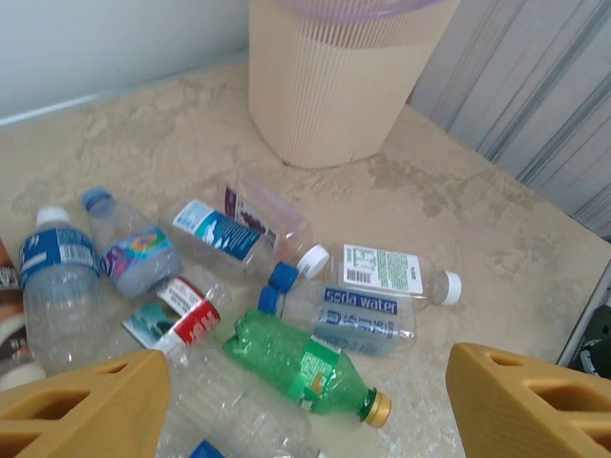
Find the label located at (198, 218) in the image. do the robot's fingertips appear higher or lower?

Lower

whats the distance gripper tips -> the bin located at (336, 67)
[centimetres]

39.7 cm

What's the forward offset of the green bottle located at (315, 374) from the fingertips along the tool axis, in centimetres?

16.5 cm

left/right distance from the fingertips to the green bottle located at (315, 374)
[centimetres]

Right by 1.0 cm

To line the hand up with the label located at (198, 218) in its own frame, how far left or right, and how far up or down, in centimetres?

Left by 11.6 cm, down by 9.8 cm

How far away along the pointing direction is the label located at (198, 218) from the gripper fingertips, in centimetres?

29.7 cm

